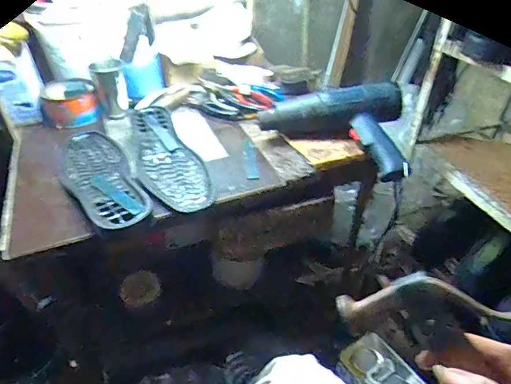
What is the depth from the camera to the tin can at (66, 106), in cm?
75.1
